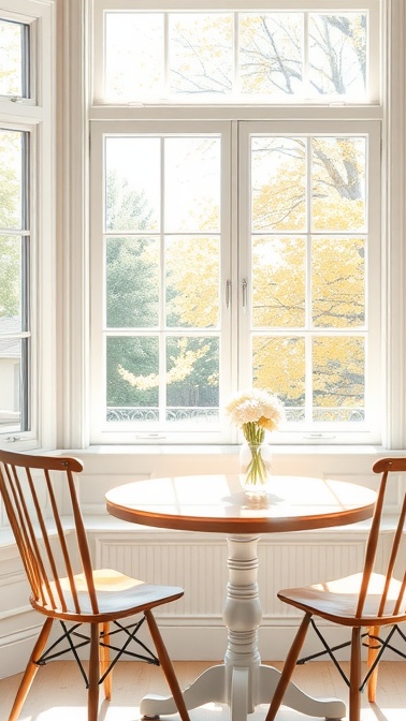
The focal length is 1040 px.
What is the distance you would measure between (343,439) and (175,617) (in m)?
1.06

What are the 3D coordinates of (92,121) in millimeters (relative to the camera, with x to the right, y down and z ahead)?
(-485, -1053, 4610)

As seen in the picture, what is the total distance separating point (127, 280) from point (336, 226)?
0.96 meters

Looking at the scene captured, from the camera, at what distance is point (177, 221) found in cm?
465

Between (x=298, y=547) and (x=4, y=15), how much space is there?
2.52 meters

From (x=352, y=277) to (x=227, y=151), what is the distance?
31.0 inches

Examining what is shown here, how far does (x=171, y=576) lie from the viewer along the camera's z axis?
174 inches

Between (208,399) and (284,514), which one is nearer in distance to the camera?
(284,514)

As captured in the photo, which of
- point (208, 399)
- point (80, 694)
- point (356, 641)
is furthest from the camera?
point (208, 399)

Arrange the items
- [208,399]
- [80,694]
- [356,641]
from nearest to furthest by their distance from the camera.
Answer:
[356,641] < [80,694] < [208,399]

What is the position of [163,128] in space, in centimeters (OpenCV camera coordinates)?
(-17, -103, 461)

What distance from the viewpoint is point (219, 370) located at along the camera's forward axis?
4.64 meters

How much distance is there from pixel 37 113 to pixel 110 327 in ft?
3.22

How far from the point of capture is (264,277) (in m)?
4.64

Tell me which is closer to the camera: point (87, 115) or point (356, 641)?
point (356, 641)

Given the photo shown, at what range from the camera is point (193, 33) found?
4628mm

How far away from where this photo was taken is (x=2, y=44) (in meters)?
4.34

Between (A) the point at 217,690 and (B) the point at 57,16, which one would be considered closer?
(A) the point at 217,690

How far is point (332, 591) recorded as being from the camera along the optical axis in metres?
3.53

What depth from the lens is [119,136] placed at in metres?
4.64

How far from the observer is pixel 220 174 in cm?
462

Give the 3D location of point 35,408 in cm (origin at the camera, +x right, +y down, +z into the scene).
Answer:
(-71, 20, 449)

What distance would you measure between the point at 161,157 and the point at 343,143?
0.81m
